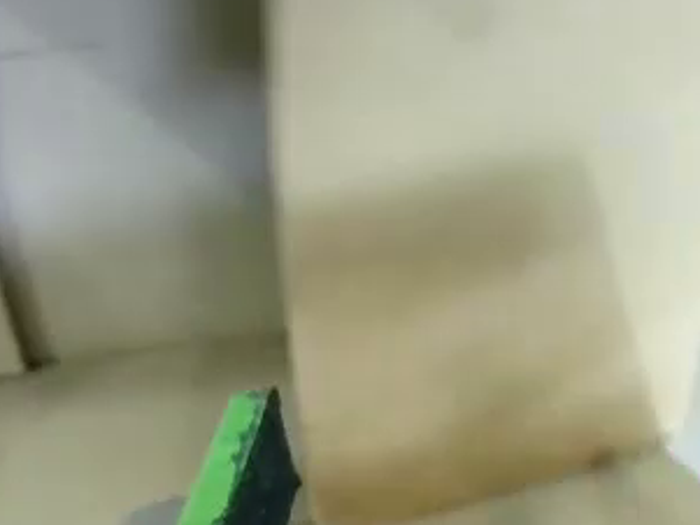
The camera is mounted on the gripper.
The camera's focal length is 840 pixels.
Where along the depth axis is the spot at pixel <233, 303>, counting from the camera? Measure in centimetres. 31.9 centimetres
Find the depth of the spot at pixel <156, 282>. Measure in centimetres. 31.0 centimetres
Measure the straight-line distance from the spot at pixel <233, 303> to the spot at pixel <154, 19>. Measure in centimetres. 11.1 centimetres
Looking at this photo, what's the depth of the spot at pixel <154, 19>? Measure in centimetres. 26.1 centimetres
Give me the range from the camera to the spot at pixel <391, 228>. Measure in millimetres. 193 millimetres
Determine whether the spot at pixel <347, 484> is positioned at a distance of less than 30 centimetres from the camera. yep
